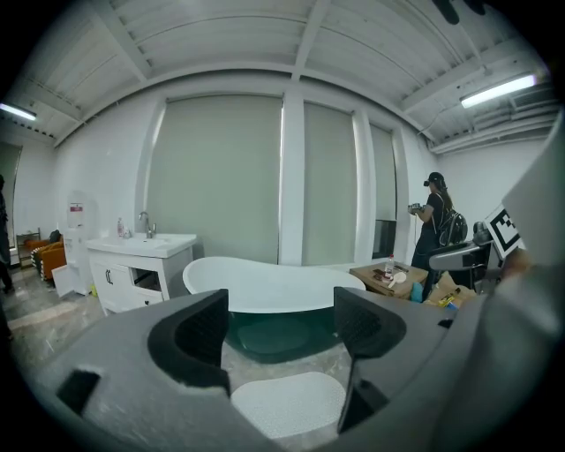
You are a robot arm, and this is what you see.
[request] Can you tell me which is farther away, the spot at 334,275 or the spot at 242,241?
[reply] Out of the spot at 334,275 and the spot at 242,241, the one further from the camera is the spot at 242,241.
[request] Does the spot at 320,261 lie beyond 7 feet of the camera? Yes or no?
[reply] No.
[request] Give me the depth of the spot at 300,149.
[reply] The estimated depth of the spot at 300,149 from the camera is 4.2 feet.
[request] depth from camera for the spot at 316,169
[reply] The distance between the lens and the spot at 316,169 is 4.8 feet.
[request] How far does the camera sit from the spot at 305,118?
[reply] The range from the camera to the spot at 305,118 is 4.6 feet.
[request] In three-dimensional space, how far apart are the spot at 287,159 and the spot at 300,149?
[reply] Measured in 3D, the distance from the spot at 287,159 to the spot at 300,149 is 0.6 feet.
